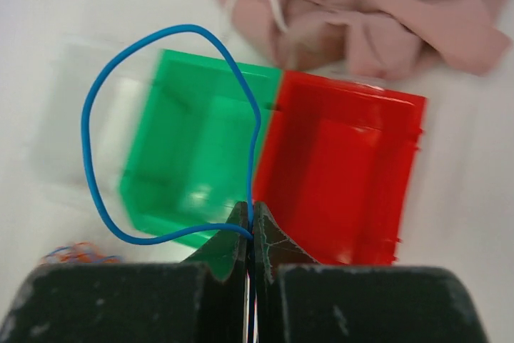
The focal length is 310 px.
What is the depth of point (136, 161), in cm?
28.5
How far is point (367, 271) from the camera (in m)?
0.03
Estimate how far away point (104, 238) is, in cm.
36.4
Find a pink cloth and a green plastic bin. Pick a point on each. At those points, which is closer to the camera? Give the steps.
Pink cloth: pixel (390, 35), depth ≈ 26.6 cm
Green plastic bin: pixel (183, 180), depth ≈ 35.4 cm
Comparison: 26.6 < 35.4
Closer: pink cloth
